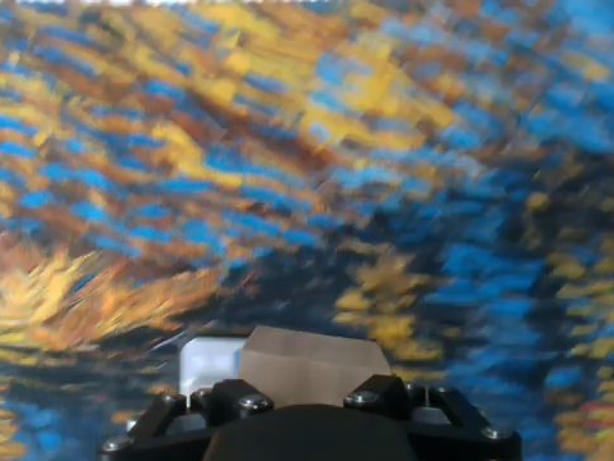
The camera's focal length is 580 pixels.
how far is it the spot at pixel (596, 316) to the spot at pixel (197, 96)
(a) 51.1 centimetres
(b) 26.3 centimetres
b
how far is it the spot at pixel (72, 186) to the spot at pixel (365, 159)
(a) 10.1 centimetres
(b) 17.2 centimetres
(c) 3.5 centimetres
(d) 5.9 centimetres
b
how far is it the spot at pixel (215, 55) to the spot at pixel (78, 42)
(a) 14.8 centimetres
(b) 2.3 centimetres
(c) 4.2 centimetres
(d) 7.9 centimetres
d
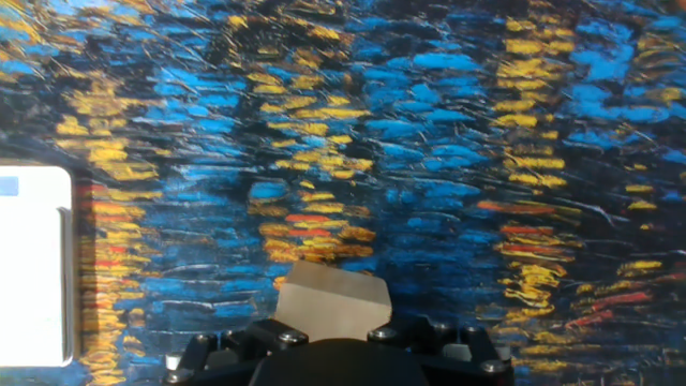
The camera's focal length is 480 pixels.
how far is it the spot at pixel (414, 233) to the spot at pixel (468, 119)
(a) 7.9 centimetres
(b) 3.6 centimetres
a
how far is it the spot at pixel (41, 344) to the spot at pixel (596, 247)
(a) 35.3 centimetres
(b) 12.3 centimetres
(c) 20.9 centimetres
a
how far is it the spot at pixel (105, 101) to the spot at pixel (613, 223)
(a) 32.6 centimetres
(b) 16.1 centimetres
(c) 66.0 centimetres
a
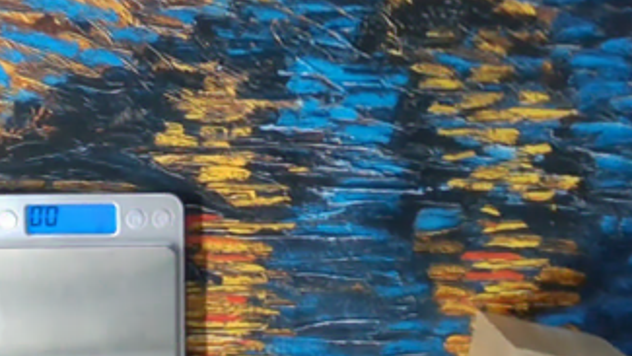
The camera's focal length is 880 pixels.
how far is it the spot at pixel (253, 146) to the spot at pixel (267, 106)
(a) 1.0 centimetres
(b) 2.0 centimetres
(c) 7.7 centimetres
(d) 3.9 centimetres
b
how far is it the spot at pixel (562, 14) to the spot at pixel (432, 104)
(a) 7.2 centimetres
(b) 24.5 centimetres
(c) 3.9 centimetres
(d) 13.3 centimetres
a
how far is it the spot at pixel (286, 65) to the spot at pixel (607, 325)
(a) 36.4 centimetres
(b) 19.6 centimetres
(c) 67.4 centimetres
b
